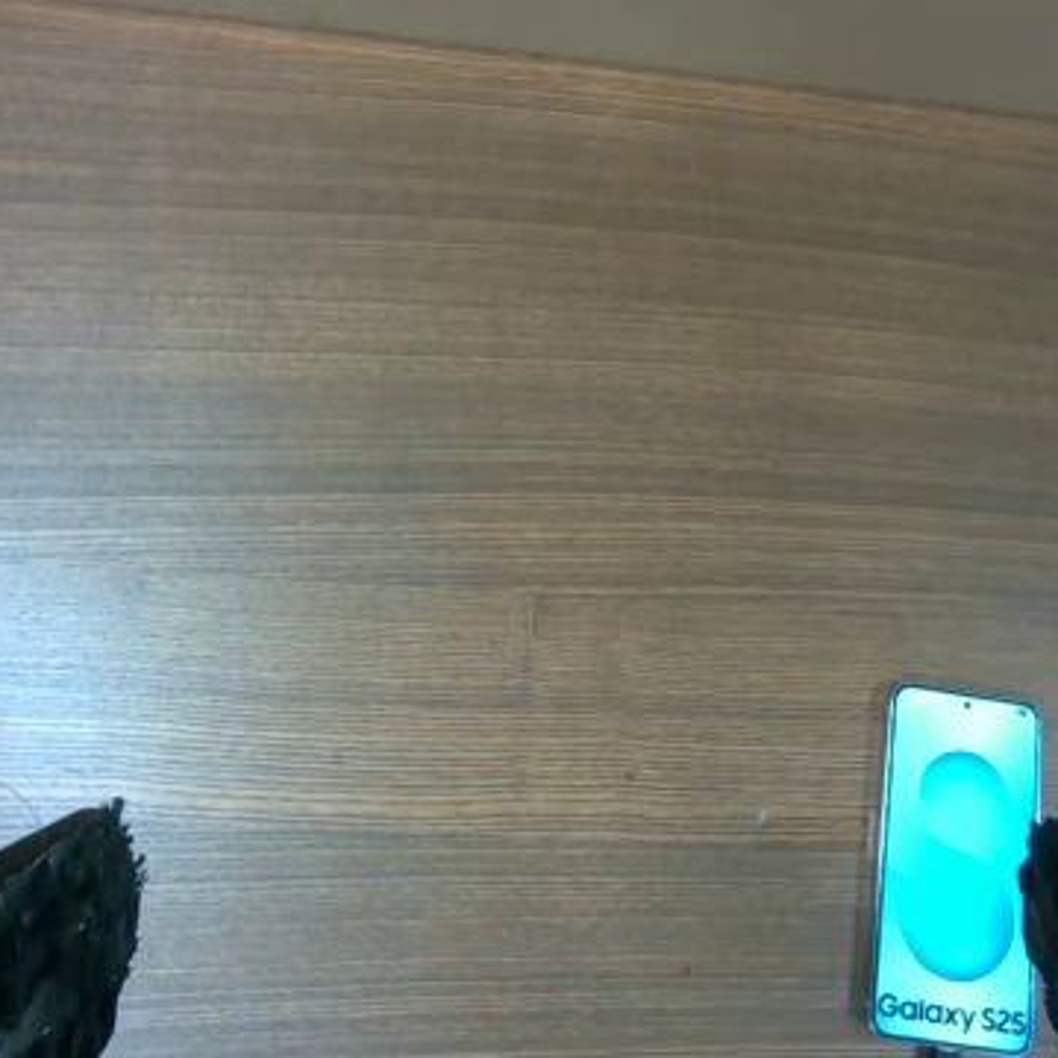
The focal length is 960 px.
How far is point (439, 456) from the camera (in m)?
0.436
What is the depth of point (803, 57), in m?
0.499
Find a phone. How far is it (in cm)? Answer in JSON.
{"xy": [953, 971], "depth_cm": 40.2}
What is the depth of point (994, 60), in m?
0.496
